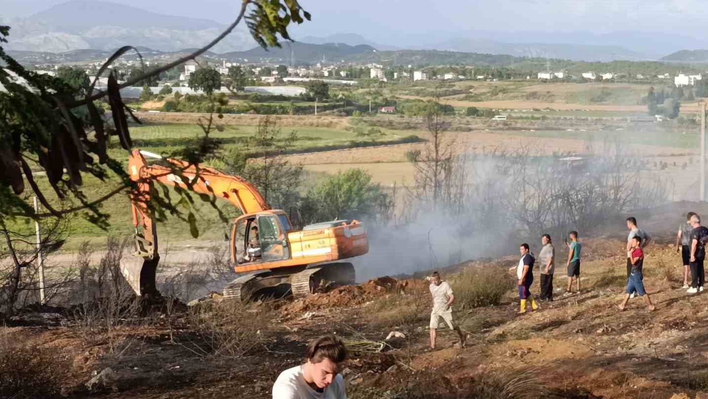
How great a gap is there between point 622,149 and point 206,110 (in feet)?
208

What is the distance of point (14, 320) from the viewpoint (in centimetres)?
1895

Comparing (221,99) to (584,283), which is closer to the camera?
(221,99)

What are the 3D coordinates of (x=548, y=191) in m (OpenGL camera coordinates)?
(8.99, 0.39, -46.33)

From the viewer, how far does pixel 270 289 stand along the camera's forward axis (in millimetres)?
23680

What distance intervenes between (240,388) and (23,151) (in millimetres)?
7741

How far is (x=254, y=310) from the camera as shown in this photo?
16.4 meters

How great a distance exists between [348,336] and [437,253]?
2312 centimetres

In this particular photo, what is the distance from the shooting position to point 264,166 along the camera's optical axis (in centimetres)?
4044

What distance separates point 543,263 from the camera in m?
18.8

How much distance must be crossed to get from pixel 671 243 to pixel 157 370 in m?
22.3

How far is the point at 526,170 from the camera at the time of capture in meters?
57.6

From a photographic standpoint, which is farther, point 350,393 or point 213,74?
point 350,393

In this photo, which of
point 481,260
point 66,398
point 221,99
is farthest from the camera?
point 481,260

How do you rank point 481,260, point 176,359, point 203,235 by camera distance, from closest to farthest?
point 176,359 < point 481,260 < point 203,235

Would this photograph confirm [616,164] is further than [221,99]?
Yes

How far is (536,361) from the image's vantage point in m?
13.4

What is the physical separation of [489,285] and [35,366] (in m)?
10.7

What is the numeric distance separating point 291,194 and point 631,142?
1569 inches

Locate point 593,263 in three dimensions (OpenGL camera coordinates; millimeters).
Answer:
(6558, -1763, -27494)

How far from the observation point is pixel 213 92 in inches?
215

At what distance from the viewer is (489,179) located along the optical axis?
52.8m

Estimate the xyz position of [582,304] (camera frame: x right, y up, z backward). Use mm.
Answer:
(4227, -1938, -18529)
